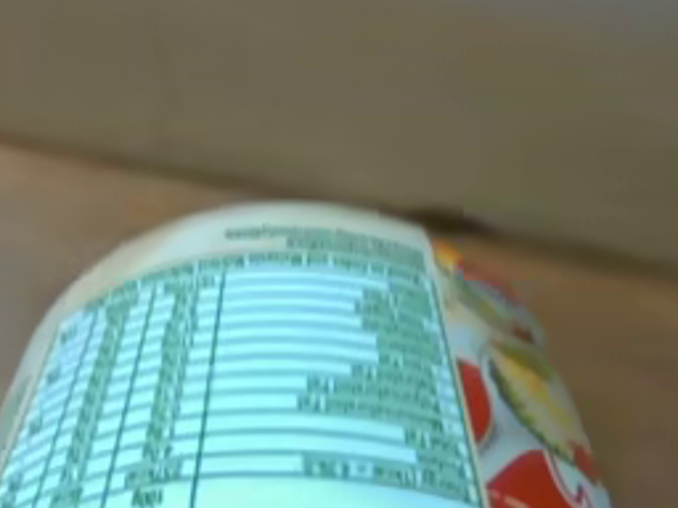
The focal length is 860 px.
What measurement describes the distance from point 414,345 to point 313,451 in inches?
0.68

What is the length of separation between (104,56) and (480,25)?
0.128 meters

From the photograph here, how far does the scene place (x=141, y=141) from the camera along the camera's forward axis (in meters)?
0.329

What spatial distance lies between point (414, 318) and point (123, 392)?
0.028m

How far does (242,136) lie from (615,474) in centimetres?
17.7

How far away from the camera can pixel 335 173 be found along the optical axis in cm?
32.4

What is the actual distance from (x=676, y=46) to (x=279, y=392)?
20.4 centimetres

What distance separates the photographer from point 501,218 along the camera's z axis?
0.329 metres

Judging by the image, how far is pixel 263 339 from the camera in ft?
0.246

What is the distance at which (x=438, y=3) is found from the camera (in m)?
0.239

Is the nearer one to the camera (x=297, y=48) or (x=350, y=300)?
(x=350, y=300)

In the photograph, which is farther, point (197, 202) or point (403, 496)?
point (197, 202)

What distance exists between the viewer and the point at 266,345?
0.074 metres

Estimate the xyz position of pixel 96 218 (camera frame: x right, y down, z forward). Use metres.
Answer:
(-0.095, -0.014, 0.329)

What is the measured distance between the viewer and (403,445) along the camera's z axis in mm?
67

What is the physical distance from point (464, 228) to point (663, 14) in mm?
128

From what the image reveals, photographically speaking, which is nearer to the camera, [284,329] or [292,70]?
[284,329]

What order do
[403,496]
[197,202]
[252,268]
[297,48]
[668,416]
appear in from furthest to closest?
[197,202] → [668,416] → [297,48] → [252,268] → [403,496]

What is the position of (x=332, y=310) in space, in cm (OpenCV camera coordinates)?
(-0.1, 0.5, 7.9)

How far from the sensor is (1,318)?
0.309 meters

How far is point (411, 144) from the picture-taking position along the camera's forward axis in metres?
0.298

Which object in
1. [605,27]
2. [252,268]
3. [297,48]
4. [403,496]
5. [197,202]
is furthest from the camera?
[197,202]

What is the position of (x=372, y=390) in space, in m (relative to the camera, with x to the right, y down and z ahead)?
(0.003, 0.011, 0.071)
